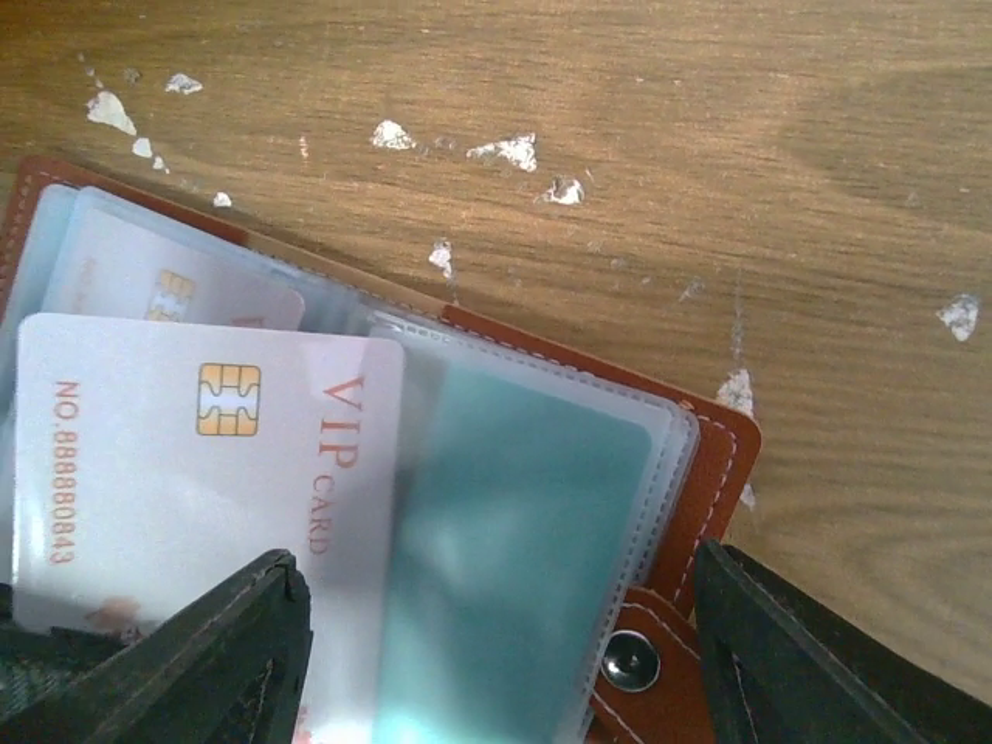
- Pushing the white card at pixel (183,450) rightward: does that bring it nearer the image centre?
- Yes.
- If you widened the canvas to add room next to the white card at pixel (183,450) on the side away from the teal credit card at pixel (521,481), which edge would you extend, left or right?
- Left.
